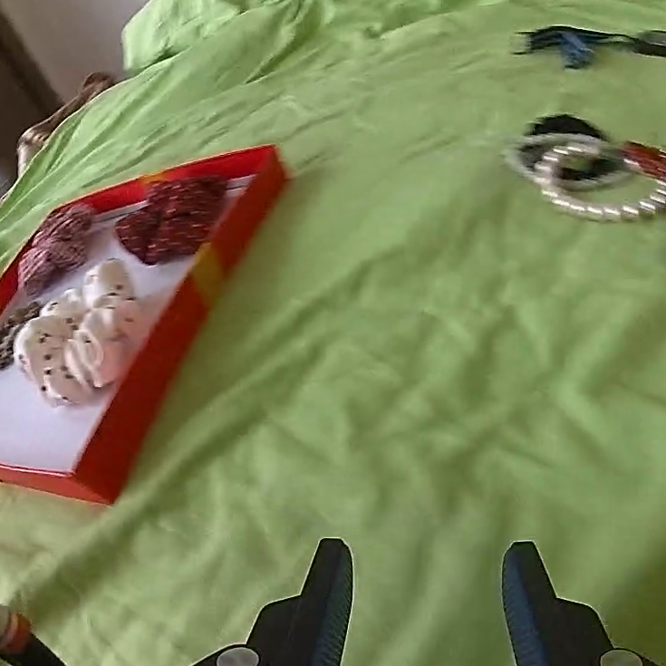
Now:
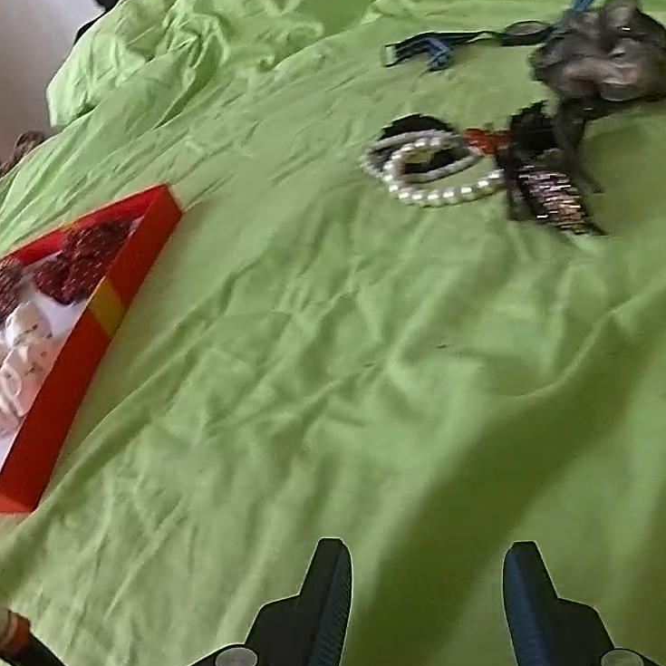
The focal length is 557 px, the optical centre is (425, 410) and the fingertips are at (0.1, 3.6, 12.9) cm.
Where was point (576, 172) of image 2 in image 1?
out of view
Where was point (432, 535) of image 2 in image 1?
[644, 602]
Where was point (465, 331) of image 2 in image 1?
[645, 371]
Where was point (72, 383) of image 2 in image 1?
[164, 360]
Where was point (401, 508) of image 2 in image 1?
[604, 565]
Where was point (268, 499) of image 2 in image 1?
[437, 536]
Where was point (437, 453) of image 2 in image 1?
[645, 511]
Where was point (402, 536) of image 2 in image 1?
[608, 594]
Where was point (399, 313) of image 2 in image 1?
[568, 338]
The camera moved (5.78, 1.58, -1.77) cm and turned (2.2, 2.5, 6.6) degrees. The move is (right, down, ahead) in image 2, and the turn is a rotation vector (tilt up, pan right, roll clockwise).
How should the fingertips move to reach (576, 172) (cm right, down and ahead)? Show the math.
Same point in image 1: out of view, so can't triangulate
Depth ≈ 22.6 cm
Right of the camera ≈ 6.8 cm
Down from the camera ≈ -10.7 cm
Offset = (right, down, depth) - fingertips = (6.8, -10.7, 22.6) - (0.1, 3.6, 12.9) = (6.7, -14.3, 9.7) cm
Between the fingers? no
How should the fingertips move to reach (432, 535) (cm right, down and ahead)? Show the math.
Same point in image 1: (644, 602)
Lens distortion: too large to triangulate
Depth ≈ 15.5 cm
Right of the camera = (x - centre x) * depth / focal length = (432 - 425) * 15.5 / 557 = 0.2 cm
Down from the camera = (y - centre y) * depth / focal length = (535 - 410) * 15.5 / 557 = 3.5 cm
Offset = (right, down, depth) - fingertips = (0.2, 3.5, 15.5) - (0.1, 3.6, 12.9) = (0.1, -0.1, 2.6) cm
Between the fingers? no
